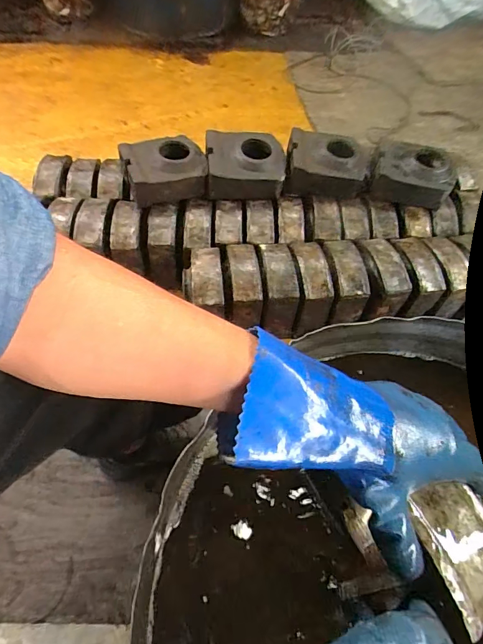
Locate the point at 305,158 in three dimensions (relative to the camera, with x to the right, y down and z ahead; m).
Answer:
(0.154, -0.393, 0.975)

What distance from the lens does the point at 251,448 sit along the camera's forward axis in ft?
0.827

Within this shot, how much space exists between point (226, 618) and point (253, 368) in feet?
1.003

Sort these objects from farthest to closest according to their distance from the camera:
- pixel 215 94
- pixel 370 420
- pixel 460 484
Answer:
pixel 215 94
pixel 460 484
pixel 370 420

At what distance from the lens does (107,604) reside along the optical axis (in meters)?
0.654

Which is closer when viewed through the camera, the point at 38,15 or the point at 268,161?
the point at 268,161

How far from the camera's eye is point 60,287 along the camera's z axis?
249 millimetres

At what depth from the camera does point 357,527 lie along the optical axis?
0.426 meters

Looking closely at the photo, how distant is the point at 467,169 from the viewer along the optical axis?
1125 millimetres

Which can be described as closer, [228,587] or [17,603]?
[228,587]

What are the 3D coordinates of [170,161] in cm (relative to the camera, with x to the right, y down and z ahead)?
(-16.5, -37.3, 93.8)

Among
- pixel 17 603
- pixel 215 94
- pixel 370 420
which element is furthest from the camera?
pixel 215 94

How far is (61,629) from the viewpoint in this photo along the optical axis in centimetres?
62.5

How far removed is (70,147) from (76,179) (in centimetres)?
58.6

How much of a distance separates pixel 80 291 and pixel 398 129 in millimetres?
1660

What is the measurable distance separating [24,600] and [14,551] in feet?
0.264

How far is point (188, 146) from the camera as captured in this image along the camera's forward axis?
97.6 cm

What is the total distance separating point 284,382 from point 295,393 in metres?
0.010

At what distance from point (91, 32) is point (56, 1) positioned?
19.5 centimetres

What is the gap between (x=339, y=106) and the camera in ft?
5.640

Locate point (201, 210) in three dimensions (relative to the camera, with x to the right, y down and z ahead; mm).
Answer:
(-96, -268, 970)

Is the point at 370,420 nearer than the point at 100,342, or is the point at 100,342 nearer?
the point at 100,342

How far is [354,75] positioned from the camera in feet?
6.084
